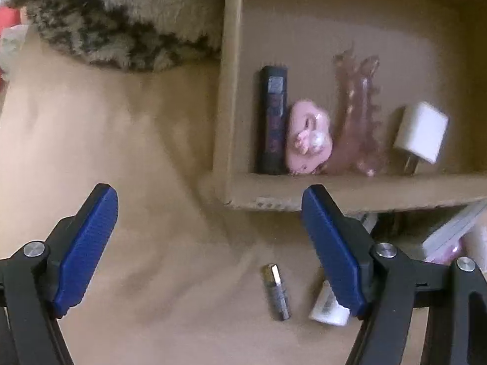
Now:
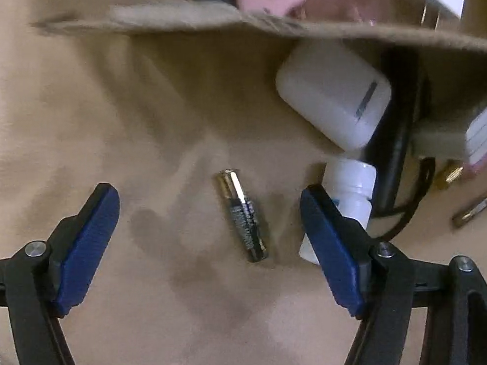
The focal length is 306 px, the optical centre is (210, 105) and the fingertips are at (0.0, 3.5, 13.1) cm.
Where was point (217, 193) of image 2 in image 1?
[262, 278]
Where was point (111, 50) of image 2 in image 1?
[204, 184]
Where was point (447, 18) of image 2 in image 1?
[425, 162]
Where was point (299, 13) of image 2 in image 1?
[323, 165]
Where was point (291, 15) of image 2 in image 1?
[318, 168]
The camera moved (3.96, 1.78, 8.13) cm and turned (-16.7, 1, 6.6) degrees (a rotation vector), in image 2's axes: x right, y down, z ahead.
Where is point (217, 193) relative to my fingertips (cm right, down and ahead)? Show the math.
Same point in image 1: (262, 278)
Lens distortion: too large to triangulate
Depth by eye ≈ 13.0 cm
Right of the camera = (x - centre x) × depth / focal length = (217 - 210) × 13.0 / 306 = 0.3 cm
Down from the camera = (y - centre y) × depth / focal length = (193 - 105) × 13.0 / 306 = 3.7 cm
From the fingertips = (right, down, depth) - fingertips = (0.3, 3.7, 13.0) - (0.0, 3.5, 13.1) = (0.3, 0.2, -0.1) cm
Would closing now pinch that exact spot? yes
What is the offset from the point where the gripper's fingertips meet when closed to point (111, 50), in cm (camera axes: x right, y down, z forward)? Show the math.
Same point in image 1: (204, 184)
Lens distortion: small
Without the rotation = (204, 184) rotated by (16.7, -1, -6.6) degrees = (203, 94)
Shift in x = 203 - 111 = 92 px
Pixels from centre = 203 - 210 = -7 px
Depth = (focal length × move right - pixels from centre × move ahead) / shift = (306 × 3.96 - (-7) × 8.13) / 92 = (1211.76 - (-56.91)) / 92 = 1268.67 / 92 = 13.8 cm
Right of the camera ≈ -4.7 cm
Down from the camera ≈ -2.6 cm
From the fingertips = (right, down, depth) - fingertips = (-4.7, -2.6, 13.8) - (0.0, 3.5, 13.1) = (-4.7, -6.1, 0.7) cm
Would closing now pinch that exact spot? no
